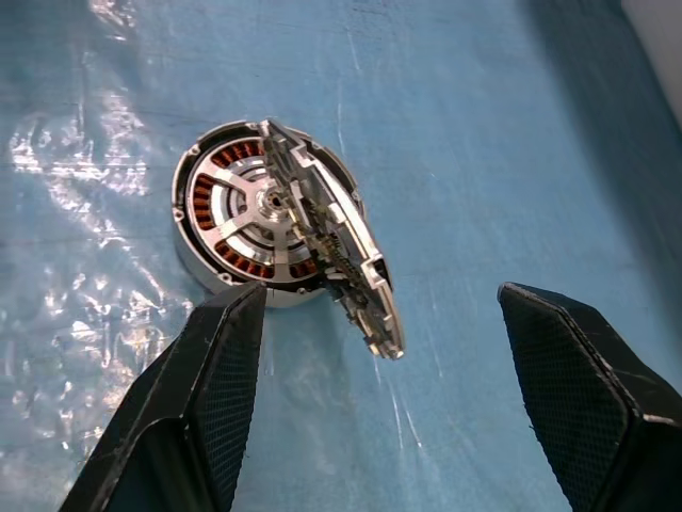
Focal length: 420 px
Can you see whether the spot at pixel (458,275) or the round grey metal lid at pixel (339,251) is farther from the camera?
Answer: The spot at pixel (458,275) is further.
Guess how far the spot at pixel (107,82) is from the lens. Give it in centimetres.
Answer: Roughly 22.7 centimetres from the viewpoint.
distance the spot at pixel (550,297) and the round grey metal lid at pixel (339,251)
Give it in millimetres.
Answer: About 81 millimetres, straight-line.
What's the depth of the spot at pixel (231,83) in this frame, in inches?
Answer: I'd estimate 10.3 inches.
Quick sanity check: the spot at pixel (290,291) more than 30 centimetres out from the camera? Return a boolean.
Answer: false
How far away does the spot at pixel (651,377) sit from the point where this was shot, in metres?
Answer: That's 0.064 metres.
